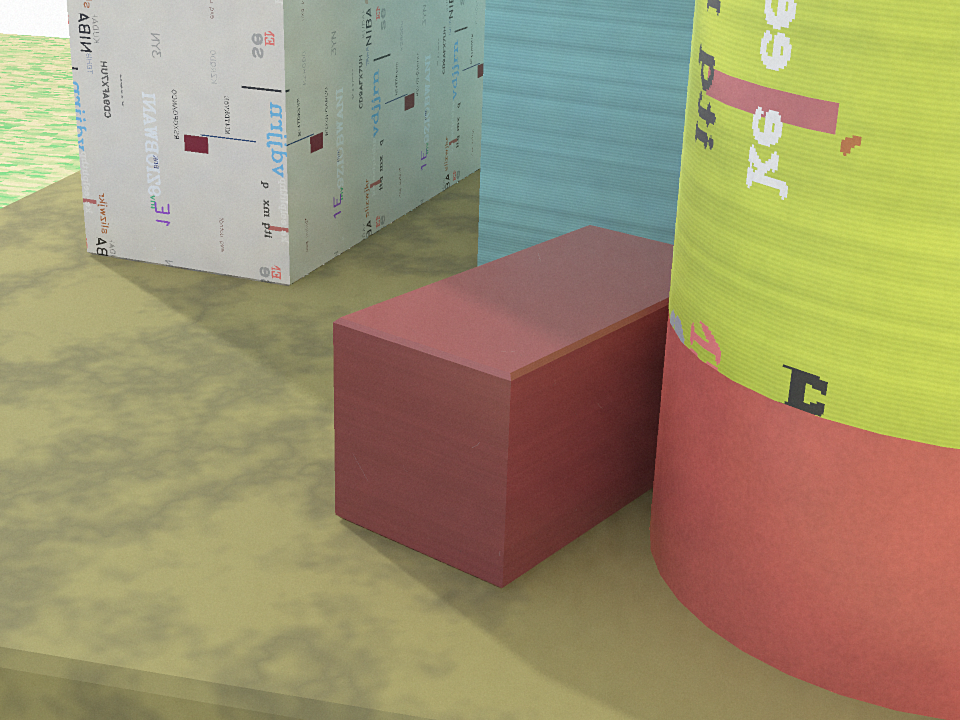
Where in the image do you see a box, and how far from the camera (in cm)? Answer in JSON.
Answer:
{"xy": [505, 402], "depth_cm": 19.8}

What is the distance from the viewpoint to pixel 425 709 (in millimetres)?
182

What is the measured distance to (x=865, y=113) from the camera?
16.2 centimetres

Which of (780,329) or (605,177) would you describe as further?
(605,177)

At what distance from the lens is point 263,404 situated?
272 mm

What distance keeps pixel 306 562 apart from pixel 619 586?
5.0cm

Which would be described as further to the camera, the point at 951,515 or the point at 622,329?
the point at 622,329

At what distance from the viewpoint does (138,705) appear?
0.618ft

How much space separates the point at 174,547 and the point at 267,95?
13.8 cm

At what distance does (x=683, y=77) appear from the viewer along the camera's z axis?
294 millimetres

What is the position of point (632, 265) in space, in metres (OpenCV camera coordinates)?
(0.028, -0.017, 0.246)

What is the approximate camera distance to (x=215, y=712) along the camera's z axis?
7.31 inches

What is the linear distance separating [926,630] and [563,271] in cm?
9.2

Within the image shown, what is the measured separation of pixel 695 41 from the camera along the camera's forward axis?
0.629 feet

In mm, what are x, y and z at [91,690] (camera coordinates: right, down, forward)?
(-54, 46, 189)

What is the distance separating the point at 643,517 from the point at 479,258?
11.7 centimetres

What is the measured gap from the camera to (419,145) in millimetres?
401

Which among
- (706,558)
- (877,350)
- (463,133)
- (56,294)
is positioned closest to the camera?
(877,350)
